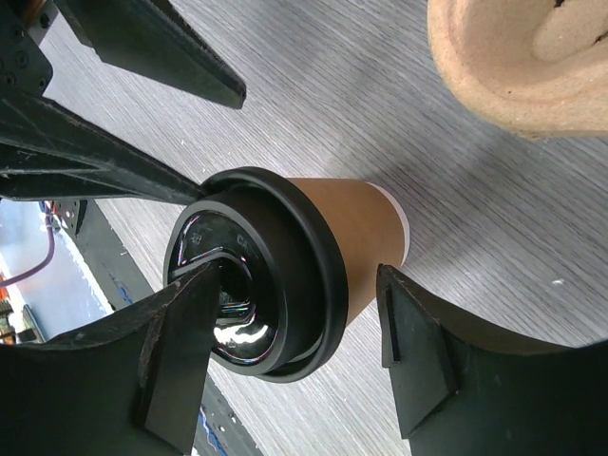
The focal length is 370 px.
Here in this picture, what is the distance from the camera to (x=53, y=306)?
2.101 feet

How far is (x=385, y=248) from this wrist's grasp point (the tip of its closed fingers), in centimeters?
4.0

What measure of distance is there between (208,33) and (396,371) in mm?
259

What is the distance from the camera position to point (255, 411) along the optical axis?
0.33 meters

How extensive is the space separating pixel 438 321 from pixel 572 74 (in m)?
0.07

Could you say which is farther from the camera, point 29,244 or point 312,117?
point 29,244

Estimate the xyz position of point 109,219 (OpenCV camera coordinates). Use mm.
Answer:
(-230, -9, 435)

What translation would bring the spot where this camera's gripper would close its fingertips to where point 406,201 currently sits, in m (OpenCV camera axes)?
(0.057, -0.032, 0.049)

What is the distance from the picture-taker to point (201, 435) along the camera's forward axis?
1.293ft

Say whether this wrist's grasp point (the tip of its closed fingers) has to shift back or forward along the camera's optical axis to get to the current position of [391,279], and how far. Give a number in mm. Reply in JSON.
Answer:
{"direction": "back", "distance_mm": 23}

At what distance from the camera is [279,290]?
0.382 ft

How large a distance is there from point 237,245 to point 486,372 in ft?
0.29

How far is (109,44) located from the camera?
0.15 meters

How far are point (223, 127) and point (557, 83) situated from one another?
22.4 cm

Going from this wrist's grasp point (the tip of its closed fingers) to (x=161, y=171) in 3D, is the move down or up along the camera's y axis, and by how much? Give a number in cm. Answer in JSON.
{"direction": "up", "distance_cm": 3.8}

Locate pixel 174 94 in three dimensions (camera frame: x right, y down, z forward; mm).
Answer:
(-109, -111, 308)

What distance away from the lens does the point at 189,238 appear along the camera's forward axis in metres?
0.15

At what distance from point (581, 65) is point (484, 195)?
0.08 m

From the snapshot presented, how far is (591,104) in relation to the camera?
0.301 ft

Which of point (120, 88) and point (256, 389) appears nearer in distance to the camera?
point (256, 389)

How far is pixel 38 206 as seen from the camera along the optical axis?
0.58m

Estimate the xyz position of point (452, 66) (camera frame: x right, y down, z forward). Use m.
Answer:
(0.044, -0.048, 0.111)

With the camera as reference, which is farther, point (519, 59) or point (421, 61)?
point (421, 61)

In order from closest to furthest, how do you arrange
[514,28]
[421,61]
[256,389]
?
[514,28], [421,61], [256,389]

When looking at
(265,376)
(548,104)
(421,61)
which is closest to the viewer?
(548,104)

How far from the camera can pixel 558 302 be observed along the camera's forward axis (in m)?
0.16

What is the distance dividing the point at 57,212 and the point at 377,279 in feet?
1.76
